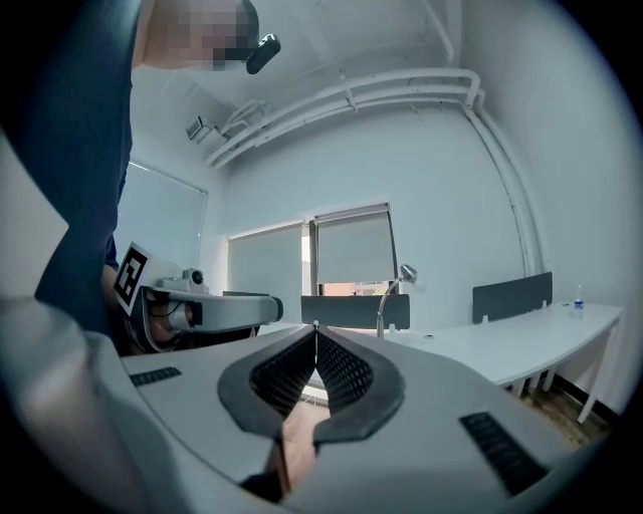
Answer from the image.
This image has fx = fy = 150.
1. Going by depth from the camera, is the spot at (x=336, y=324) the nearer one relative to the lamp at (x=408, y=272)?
no
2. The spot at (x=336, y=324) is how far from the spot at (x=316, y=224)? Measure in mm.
around 959 mm
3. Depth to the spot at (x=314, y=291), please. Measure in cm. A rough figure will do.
around 145 cm
